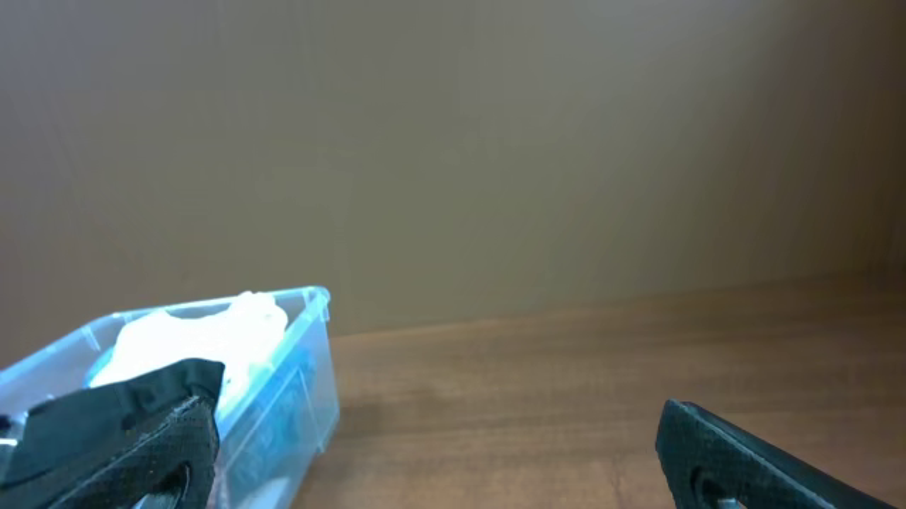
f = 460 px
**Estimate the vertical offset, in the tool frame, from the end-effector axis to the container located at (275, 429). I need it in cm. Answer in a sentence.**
Shift 20.3 cm down.

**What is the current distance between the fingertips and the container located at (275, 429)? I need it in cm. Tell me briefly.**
31.3 cm.

